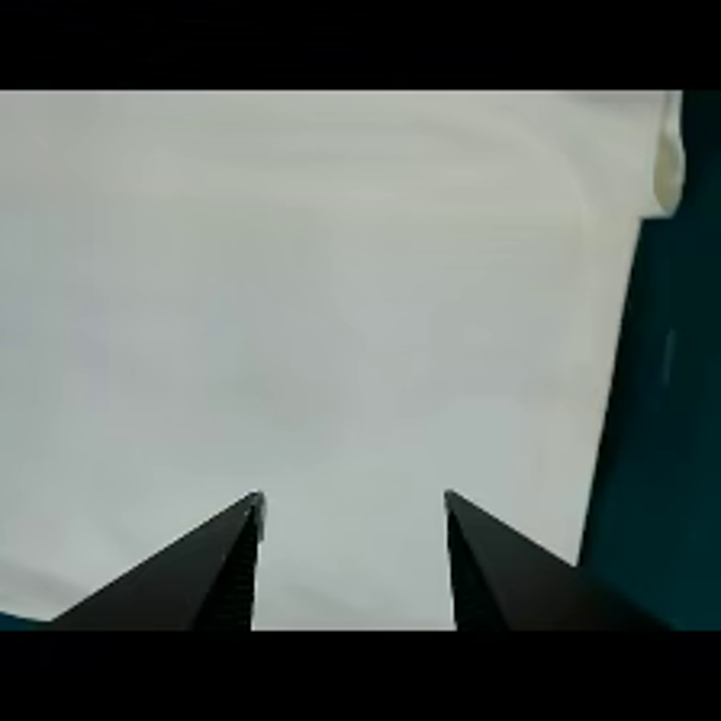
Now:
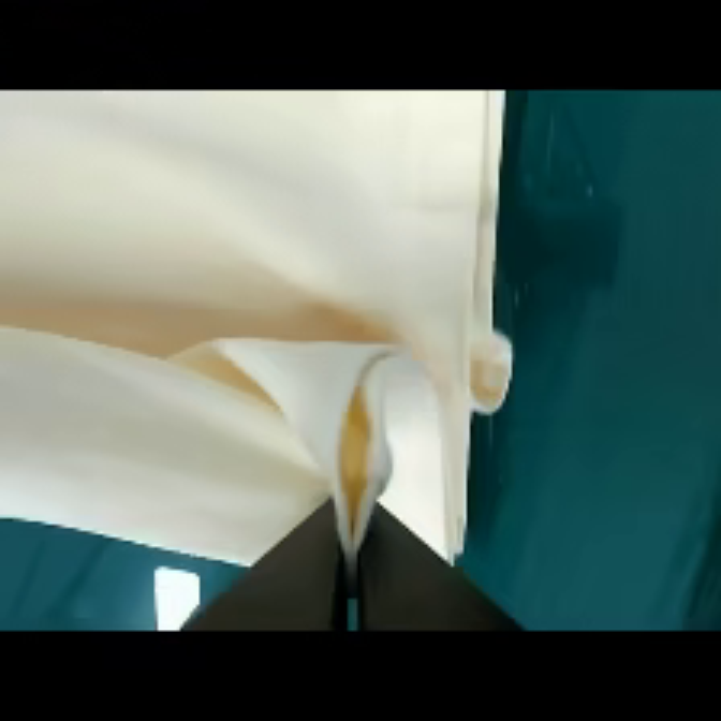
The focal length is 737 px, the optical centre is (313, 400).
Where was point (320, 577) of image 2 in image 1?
on the gripper
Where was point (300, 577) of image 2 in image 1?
on the gripper
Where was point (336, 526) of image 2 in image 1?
on the gripper
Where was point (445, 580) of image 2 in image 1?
on the gripper
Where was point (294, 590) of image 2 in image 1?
on the gripper
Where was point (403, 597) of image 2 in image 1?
on the gripper
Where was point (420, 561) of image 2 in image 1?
on the gripper
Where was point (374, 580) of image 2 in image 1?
on the gripper
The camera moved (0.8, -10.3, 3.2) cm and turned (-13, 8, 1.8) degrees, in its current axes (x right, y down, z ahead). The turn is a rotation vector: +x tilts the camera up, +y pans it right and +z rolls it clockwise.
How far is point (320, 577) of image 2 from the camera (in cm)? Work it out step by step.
Same point in image 1: it moves with the camera, so can't triangulate
Depth by eye: about 12.2 cm
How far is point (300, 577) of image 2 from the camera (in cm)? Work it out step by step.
Same point in image 1: it moves with the camera, so can't triangulate
Depth by eye: about 12.1 cm
